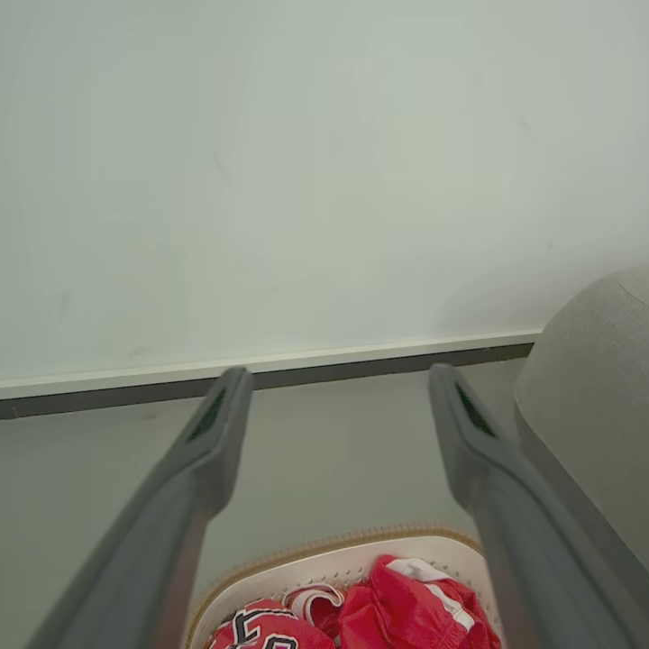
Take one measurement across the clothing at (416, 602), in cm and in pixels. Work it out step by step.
Actual size: about 13.2 cm
Opposite edges: (344, 602), (477, 602)
Apparent size = 477 - 344 = 133 px
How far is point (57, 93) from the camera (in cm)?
44.3
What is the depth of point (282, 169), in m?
0.561
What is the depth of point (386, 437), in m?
0.719
